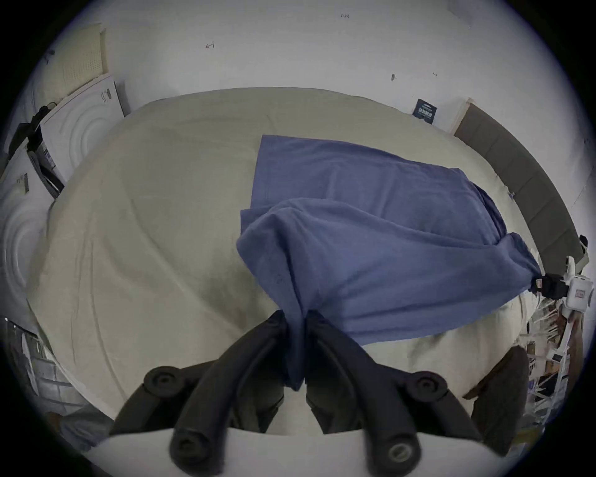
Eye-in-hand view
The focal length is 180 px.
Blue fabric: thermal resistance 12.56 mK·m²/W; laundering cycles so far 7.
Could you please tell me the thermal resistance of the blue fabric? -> 12.56 mK·m²/W
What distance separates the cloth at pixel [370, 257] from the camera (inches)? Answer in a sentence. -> The cloth at pixel [370, 257] is at a depth of 6.9 inches.
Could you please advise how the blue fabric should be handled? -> Hold it by its edges or corners and move it slowly so that it stays smooth and doesn't bunch up.
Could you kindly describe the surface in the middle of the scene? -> It is a broad, flat surface with a plain beige or pale olive covering.
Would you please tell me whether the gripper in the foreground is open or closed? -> Closed, pinching some fabric
